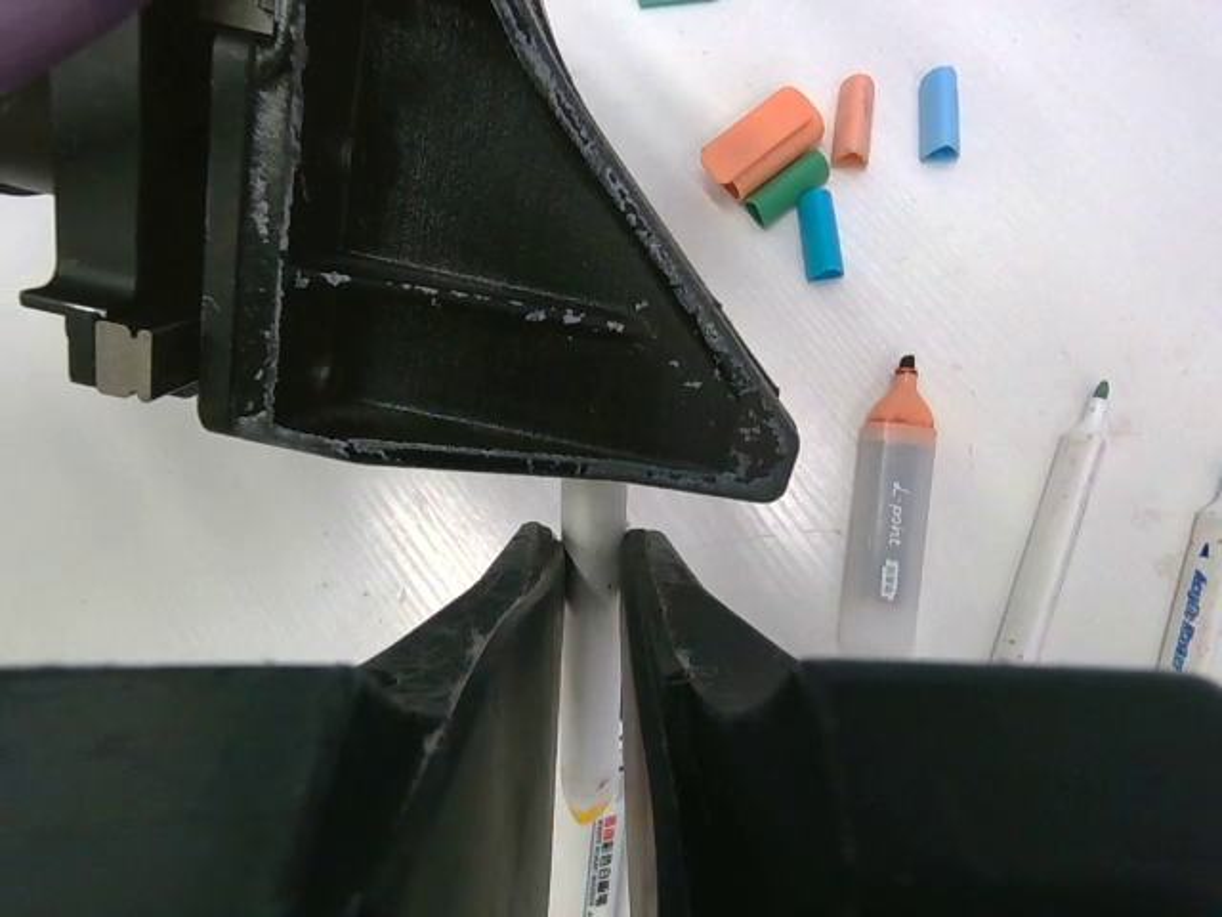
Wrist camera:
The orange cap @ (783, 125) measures 2 centimeters across.
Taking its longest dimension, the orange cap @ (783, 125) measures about 4 centimeters.
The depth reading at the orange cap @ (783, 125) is 26 centimeters.
